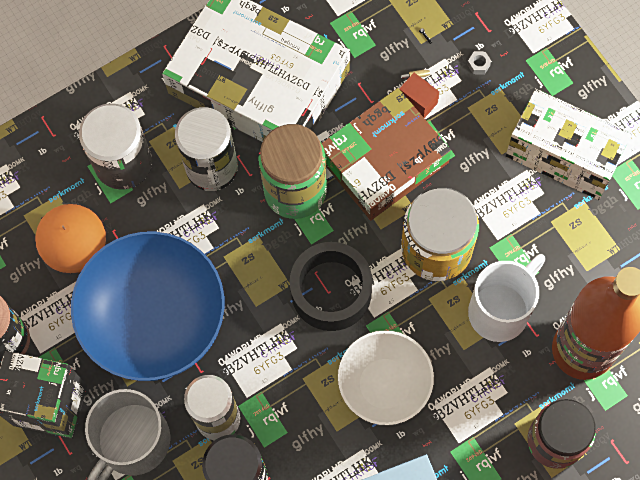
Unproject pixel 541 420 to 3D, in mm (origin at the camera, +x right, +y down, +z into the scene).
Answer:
(249, 203, 1576)

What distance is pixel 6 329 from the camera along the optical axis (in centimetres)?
160.7

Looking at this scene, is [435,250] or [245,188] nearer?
[435,250]

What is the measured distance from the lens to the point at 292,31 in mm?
1761

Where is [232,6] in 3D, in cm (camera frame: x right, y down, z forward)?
(-11.1, -29.5, 177.3)

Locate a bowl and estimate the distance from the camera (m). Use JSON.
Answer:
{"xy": [147, 306], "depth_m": 1.719}

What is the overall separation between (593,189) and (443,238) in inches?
9.00

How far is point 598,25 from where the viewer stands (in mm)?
2818

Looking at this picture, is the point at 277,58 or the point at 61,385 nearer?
the point at 61,385

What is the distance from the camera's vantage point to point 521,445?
166.3 centimetres

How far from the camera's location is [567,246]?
1736 millimetres

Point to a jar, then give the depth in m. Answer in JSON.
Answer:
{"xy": [439, 234], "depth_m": 1.626}

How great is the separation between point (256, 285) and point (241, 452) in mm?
256

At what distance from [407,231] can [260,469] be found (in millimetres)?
328

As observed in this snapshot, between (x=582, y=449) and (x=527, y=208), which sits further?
(x=527, y=208)

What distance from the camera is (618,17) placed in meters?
2.823

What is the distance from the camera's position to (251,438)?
1.672 meters

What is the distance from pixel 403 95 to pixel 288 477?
490mm

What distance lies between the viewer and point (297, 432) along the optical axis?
65.87 inches
